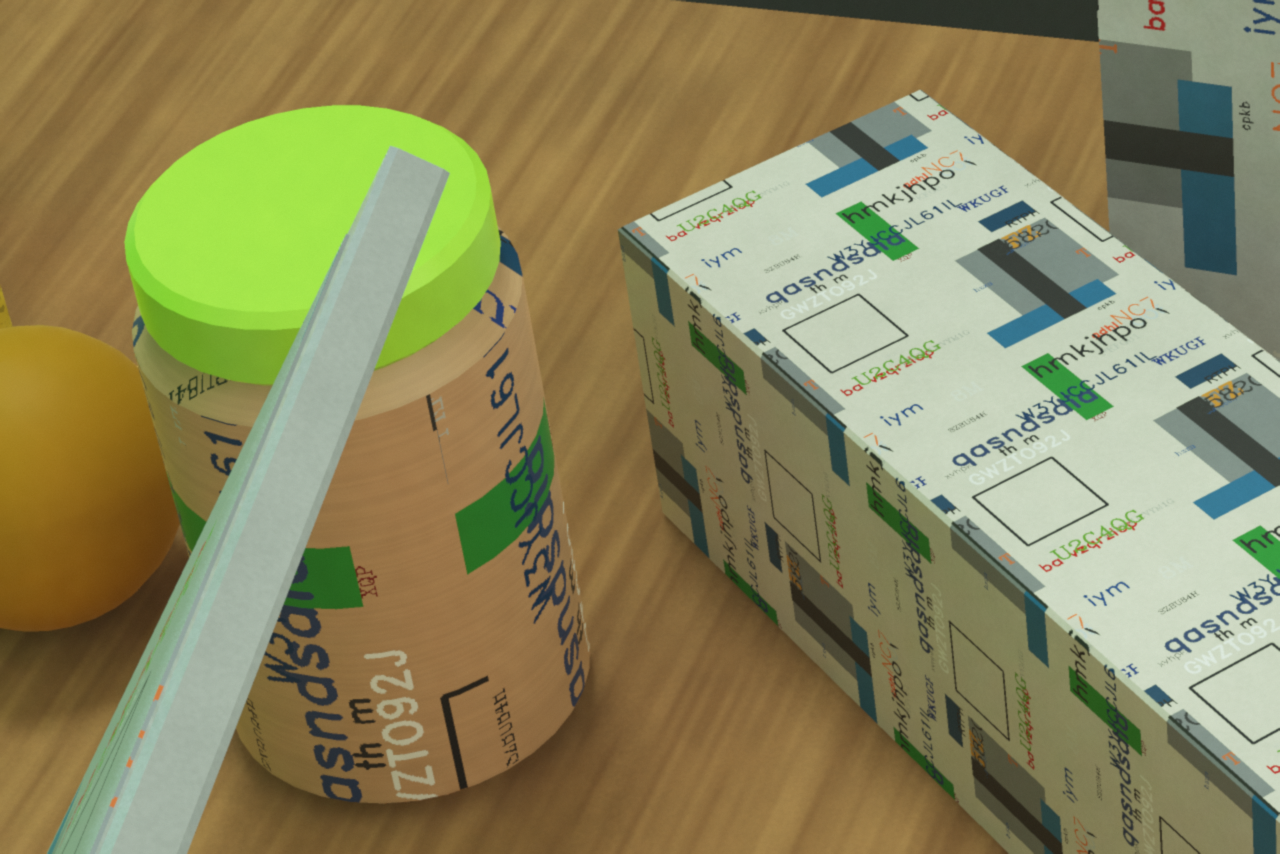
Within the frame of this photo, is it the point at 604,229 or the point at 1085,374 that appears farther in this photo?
the point at 604,229

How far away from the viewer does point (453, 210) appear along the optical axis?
59.5 centimetres

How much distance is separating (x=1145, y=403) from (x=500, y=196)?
222 millimetres

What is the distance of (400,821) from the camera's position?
25.47 inches

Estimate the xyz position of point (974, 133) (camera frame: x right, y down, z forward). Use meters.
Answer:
(0.060, -0.053, 0.667)

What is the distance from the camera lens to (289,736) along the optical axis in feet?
2.097

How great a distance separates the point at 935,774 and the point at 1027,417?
7.0cm

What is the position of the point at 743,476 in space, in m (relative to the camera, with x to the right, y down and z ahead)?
(0.018, 0.009, 0.656)

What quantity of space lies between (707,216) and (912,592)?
86mm

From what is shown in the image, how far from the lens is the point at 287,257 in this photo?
0.591 meters

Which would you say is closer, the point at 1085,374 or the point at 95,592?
the point at 1085,374

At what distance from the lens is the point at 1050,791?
59.6cm

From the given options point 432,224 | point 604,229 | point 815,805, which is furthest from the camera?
point 604,229

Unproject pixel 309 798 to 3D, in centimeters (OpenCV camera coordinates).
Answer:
(-5.8, 6.6, 65.4)

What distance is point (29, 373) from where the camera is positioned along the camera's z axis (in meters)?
0.667

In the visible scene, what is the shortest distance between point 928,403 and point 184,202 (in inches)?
4.97

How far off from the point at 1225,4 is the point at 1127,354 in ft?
0.211

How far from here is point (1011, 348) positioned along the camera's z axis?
61.8 centimetres

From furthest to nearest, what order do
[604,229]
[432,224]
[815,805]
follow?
[604,229] > [815,805] > [432,224]

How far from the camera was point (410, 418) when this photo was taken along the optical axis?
0.592 metres

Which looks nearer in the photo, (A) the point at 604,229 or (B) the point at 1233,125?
(B) the point at 1233,125

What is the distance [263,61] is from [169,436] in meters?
0.248

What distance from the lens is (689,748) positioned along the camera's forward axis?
2.139ft
